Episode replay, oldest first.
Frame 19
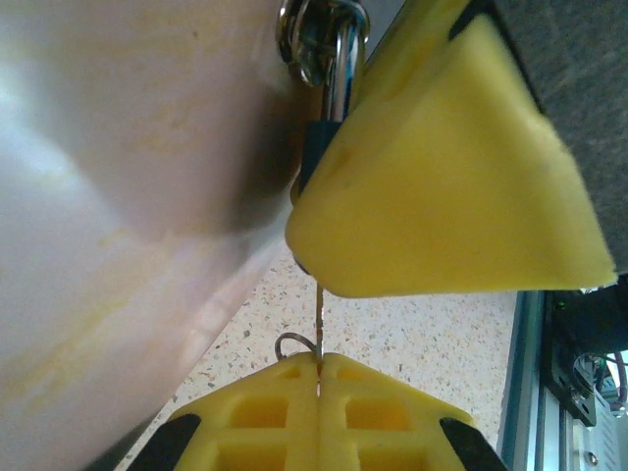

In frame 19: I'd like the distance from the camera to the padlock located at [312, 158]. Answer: 2.4 inches
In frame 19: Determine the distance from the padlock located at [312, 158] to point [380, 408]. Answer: 1.9 inches
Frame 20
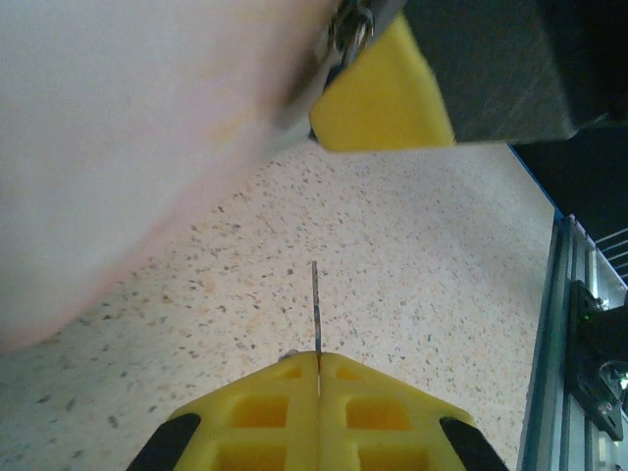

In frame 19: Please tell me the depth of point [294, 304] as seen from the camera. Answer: 8.7 inches
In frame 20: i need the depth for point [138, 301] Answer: 5.9 inches
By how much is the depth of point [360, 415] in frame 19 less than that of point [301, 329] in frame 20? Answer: 4.6 inches
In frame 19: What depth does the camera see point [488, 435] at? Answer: 10.6 inches
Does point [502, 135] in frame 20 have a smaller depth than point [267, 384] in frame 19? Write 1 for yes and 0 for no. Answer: 0
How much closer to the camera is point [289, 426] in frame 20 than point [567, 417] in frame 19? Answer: 11.1 inches
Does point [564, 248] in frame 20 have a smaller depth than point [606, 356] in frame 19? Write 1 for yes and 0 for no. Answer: 0
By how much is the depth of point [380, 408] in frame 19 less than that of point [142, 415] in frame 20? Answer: 2.3 inches
